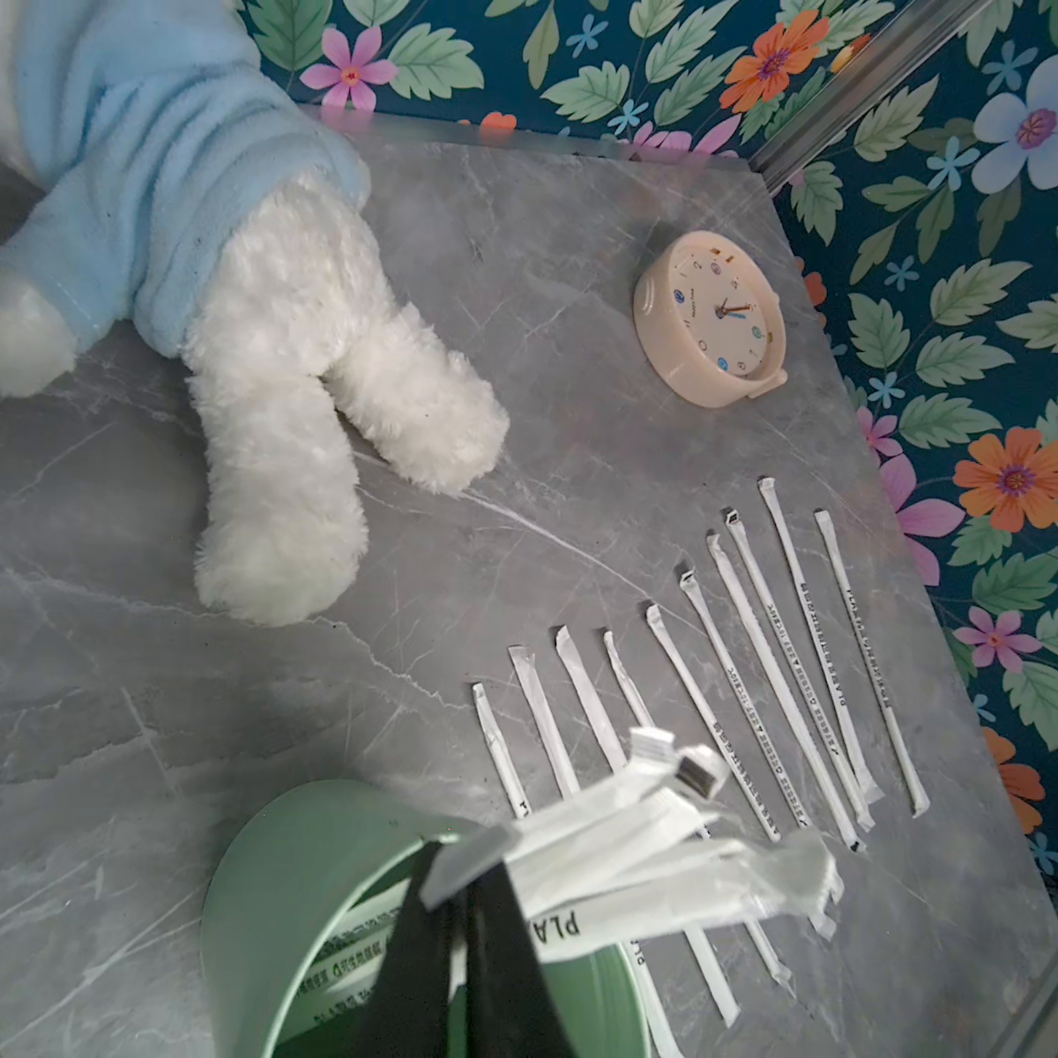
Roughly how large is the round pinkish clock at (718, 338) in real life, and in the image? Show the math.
Real size ~ 12.4 cm
Endpoints: (665, 248), (753, 398)
Size in pixels = sqrt((753 - 665)**2 + (398 - 248)**2) = 174 px
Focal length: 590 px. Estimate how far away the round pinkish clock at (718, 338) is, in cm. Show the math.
Depth = focal length * real size / size in pixels = 590 * 12.4 / 174 = 42.0 cm
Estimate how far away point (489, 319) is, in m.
0.399
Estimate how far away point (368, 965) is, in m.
0.205
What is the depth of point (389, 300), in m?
0.291
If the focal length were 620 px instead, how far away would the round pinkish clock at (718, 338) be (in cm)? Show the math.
Depth = focal length * real size / size in pixels = 620 * 12.4 / 174 = 44.2 cm
